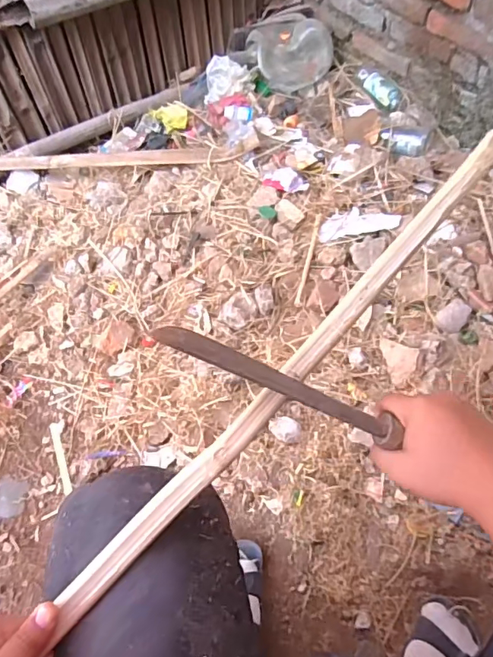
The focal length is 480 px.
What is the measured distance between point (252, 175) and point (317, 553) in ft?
2.884

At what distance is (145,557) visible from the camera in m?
0.377

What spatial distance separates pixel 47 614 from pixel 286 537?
1.614 ft

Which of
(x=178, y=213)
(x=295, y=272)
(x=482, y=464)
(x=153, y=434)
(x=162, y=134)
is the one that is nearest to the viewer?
(x=482, y=464)

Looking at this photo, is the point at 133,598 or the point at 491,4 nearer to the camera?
the point at 133,598

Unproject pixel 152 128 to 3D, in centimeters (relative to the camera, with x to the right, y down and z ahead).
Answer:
(-26.6, -56.1, 134.8)

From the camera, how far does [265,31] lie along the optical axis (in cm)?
143.0

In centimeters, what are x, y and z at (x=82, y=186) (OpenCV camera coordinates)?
(-42.5, -36.6, 123.2)

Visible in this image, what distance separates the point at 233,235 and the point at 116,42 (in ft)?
2.053

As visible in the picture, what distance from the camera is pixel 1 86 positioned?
114.1 cm

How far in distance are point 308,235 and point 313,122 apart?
0.423 metres

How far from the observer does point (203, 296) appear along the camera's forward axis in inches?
39.90

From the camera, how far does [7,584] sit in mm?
758

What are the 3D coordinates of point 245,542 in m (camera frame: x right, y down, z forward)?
(-0.002, 0.349, 0.763)

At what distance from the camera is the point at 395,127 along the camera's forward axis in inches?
49.80

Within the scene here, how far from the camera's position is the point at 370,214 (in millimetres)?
1119

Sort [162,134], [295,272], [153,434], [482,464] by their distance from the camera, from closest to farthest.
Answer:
[482,464]
[153,434]
[295,272]
[162,134]

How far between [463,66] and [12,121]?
1.109 m

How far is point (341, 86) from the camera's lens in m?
1.381

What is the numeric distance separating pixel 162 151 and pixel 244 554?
980 mm

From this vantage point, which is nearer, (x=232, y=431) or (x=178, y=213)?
(x=232, y=431)

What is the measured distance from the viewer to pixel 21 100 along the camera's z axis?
3.893ft

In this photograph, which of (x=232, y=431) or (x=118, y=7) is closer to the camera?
(x=232, y=431)
